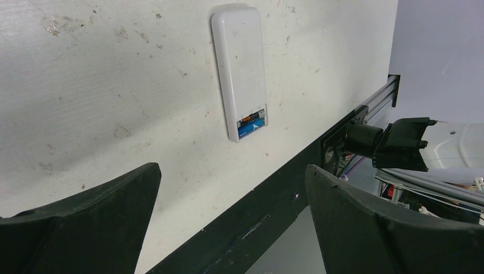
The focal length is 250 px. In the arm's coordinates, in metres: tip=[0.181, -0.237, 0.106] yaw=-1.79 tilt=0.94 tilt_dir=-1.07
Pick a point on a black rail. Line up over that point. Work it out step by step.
Black rail: pixel (268, 205)
Going straight down, the gripper lands at: (155, 133)
Offset right in the image ≈ 0.165 m
Offset up in the image ≈ -0.150 m
Image right, in the arm's axes = (cos(yaw), sin(yaw)) = (cos(-1.79), sin(-1.79)) = (-0.217, -0.976)
Image up, in the arm's axes = (-sin(yaw), cos(yaw)) = (0.976, -0.217)
Move = offset right × image right + offset up × image up = 0.165 × (-0.217, -0.976) + (-0.150) × (0.976, -0.217) = (-0.182, -0.128) m
Target = tip + move = (0.181, -0.237) + (-0.182, -0.128) = (-0.001, -0.365) m
Length of the move = √((-0.182)² + (-0.128)²) = 0.223 m
Lined up already (within 0.02 m)? 0.223 ≥ 0.02, so no
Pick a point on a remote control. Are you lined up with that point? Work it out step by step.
Remote control: pixel (238, 63)
Going straight down, the gripper lands at: (155, 133)
Offset right in the image ≈ 0.081 m
Offset up in the image ≈ 0.058 m
Image right, in the arm's axes = (cos(yaw), sin(yaw)) = (cos(-1.79), sin(-1.79)) = (-0.217, -0.976)
Image up, in the arm's axes = (-sin(yaw), cos(yaw)) = (0.976, -0.217)
Move = offset right × image right + offset up × image up = 0.081 × (-0.217, -0.976) + 0.058 × (0.976, -0.217) = (0.039, -0.092) m
Target = tip + move = (0.181, -0.237) + (0.039, -0.092) = (0.220, -0.329) m
Length of the move = √(0.039² + (-0.092)²) = 0.100 m
Lined up (within 0.02 m)? 0.100 ≥ 0.02, so no
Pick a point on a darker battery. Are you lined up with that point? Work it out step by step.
Darker battery: pixel (251, 119)
Going straight down, the gripper lands at: (155, 133)
Offset right in the image ≈ 0.106 m
Offset up in the image ≈ -0.002 m
Image right, in the arm's axes = (cos(yaw), sin(yaw)) = (cos(-1.79), sin(-1.79)) = (-0.217, -0.976)
Image up, in the arm's axes = (-sin(yaw), cos(yaw)) = (0.976, -0.217)
Move = offset right × image right + offset up × image up = 0.106 × (-0.217, -0.976) + (-0.002) × (0.976, -0.217) = (-0.025, -0.103) m
Target = tip + move = (0.181, -0.237) + (-0.025, -0.103) = (0.156, -0.340) m
Length of the move = √((-0.025)² + (-0.103)²) = 0.106 m
Lined up (within 0.02 m)? 0.106 ≥ 0.02, so no
